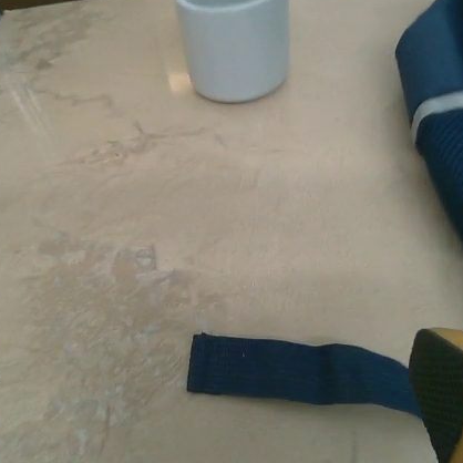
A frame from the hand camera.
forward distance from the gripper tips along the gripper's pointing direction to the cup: 21.1 cm.
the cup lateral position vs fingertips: Right: 2.4 cm.
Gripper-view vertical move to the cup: Up.
